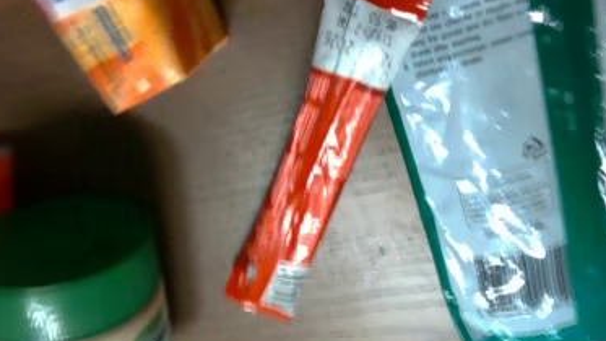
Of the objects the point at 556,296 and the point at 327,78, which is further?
the point at 556,296

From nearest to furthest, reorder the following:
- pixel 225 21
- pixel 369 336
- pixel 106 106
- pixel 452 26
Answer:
pixel 452 26, pixel 225 21, pixel 106 106, pixel 369 336

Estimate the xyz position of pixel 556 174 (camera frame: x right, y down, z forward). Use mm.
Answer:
(93, 1, 183)

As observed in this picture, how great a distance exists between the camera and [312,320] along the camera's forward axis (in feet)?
0.808

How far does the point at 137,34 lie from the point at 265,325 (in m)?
0.153

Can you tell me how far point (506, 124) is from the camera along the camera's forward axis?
17.9cm

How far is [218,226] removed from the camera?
230 mm

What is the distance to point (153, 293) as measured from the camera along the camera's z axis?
205mm

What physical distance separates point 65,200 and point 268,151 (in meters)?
0.084

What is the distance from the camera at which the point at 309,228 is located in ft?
0.682

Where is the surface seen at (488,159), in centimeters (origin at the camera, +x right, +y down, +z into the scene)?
(6.8, -0.4, 18.6)

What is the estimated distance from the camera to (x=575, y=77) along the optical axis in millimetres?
168

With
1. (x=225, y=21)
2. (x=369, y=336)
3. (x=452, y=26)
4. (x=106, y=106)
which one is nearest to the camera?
(x=452, y=26)

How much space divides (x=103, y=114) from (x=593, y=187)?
0.187 meters

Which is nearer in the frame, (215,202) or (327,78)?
(327,78)

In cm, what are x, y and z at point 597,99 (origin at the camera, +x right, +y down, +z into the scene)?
(10.0, -2.4, 16.9)

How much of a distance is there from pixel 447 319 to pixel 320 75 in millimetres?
132

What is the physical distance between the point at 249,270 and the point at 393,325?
0.074m

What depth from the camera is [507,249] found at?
20.0cm

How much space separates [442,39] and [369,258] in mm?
100

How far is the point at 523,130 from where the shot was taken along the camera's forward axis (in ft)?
0.587

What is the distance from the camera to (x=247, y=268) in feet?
0.748

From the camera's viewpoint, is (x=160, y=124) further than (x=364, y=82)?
Yes
